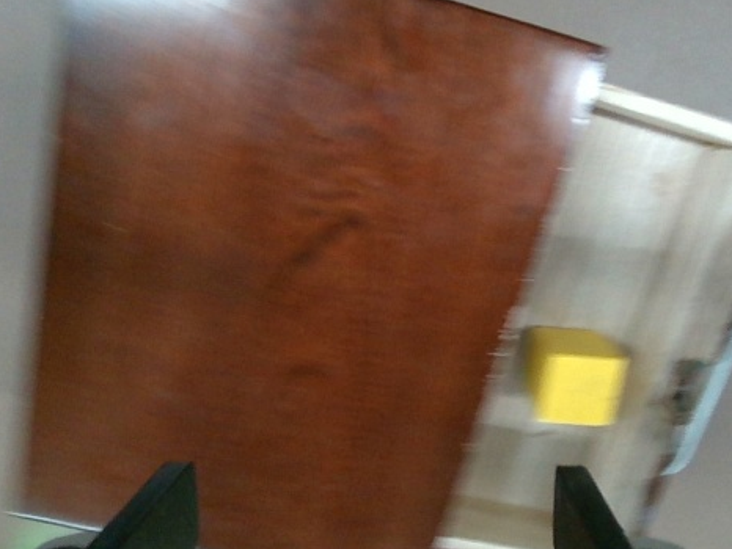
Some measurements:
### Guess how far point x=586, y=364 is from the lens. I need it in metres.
Roughly 0.402 m from the viewpoint.

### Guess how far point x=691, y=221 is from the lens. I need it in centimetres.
It's 41.4 cm away.

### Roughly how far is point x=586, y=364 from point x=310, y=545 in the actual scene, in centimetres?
It's about 21.2 cm.

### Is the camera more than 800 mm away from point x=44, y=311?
no

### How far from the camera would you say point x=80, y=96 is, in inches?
That's 12.1 in.

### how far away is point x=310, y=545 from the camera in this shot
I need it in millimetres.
Roughly 377 mm.

